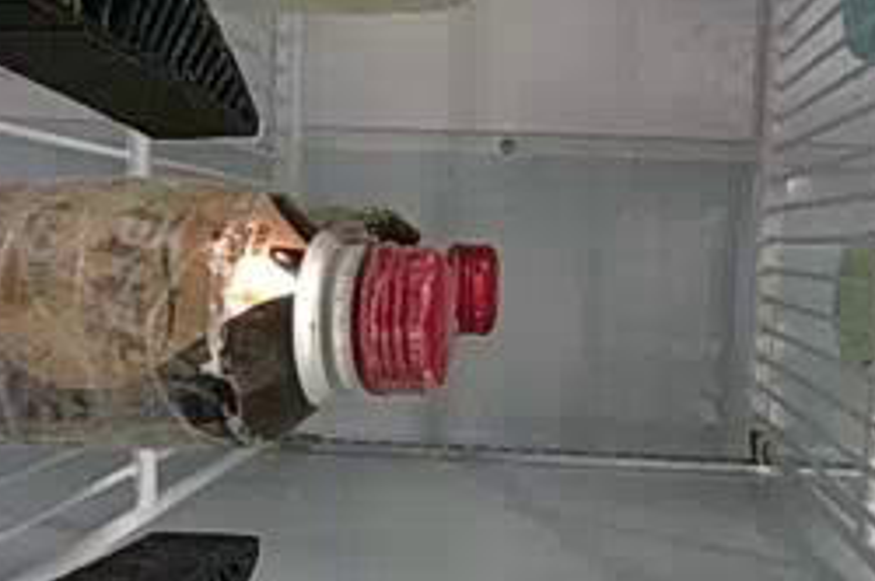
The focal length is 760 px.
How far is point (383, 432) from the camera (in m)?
0.478
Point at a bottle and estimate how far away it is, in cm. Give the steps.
Position in the image: (134, 309)
Edges: (197, 183), (197, 442)
Size in pixels = 442 - 183 = 259 px
Actual size: about 6.1 cm
Depth = focal length * actual size / size in pixels = 760 * 6.1 / 259 = 17.9 cm
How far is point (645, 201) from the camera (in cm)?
46.0
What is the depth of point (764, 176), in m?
0.435
